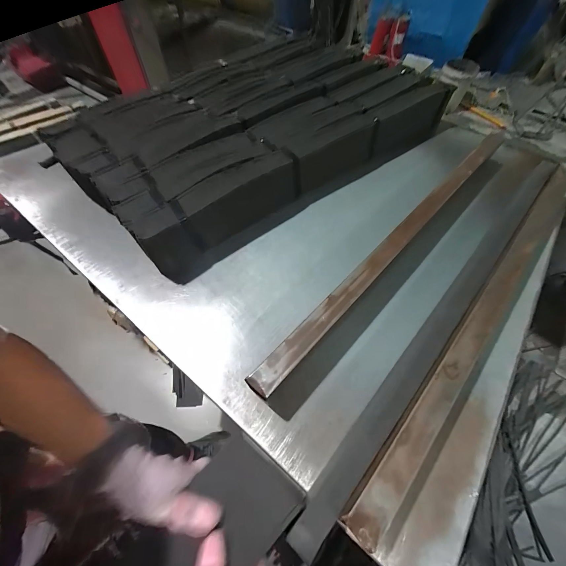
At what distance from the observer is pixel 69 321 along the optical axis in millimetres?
1121

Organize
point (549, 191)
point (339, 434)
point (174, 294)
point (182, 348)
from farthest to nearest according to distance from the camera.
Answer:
point (549, 191)
point (174, 294)
point (182, 348)
point (339, 434)

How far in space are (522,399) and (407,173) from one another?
1213 millimetres

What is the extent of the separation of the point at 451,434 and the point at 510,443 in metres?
0.970

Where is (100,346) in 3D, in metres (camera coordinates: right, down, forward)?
(-0.810, 0.284, 1.153)

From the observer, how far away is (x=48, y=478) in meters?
0.366

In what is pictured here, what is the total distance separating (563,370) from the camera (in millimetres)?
1248

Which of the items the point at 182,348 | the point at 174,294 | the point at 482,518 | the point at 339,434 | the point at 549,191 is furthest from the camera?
the point at 482,518

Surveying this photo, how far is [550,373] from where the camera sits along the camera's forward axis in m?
1.251

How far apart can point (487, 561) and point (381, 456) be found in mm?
1057

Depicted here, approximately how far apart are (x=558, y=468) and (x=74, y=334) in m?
2.044

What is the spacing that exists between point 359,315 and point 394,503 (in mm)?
287

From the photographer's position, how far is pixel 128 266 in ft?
1.851

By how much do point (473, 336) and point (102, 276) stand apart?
0.723 metres

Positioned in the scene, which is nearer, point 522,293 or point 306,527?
point 306,527

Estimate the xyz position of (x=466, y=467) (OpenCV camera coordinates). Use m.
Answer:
(0.268, 0.270, 0.379)

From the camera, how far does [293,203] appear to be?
0.681 m

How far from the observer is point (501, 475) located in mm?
972

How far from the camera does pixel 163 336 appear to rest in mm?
487

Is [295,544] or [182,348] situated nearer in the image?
[295,544]

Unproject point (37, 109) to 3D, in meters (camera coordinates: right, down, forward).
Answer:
(-1.802, -1.272, 1.904)

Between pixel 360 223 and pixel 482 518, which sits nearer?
pixel 360 223

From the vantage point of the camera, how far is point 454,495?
0.362 meters
